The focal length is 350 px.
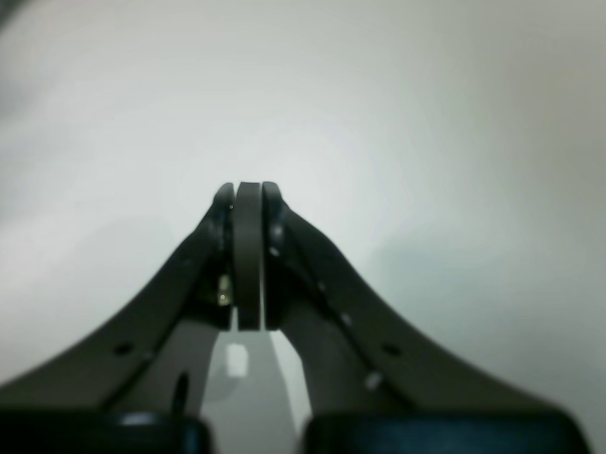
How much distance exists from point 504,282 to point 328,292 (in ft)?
0.485

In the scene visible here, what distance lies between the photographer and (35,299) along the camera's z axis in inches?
5.91

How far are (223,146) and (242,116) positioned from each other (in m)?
0.018

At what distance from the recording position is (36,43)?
162 millimetres

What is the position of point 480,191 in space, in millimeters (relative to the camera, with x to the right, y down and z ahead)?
(91, -18, 186)

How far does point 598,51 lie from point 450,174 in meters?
0.117

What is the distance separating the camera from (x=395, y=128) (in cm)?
18.3

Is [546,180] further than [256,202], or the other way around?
[546,180]

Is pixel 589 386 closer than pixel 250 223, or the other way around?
pixel 250 223

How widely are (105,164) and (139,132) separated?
2.2cm

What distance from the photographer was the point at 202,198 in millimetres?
165

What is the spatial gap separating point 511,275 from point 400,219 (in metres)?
0.064

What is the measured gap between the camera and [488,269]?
0.597 feet

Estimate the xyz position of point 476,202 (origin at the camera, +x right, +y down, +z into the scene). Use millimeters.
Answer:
(88, -13, 185)

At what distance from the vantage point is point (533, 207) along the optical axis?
0.189 metres

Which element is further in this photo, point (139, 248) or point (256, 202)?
point (139, 248)

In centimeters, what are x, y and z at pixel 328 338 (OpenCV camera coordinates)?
(0.5, 2.2, 7.0)

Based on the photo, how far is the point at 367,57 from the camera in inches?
7.28

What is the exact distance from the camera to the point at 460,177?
0.607ft

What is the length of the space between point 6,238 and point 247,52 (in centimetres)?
14.8

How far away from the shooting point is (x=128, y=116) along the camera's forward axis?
16.4 centimetres
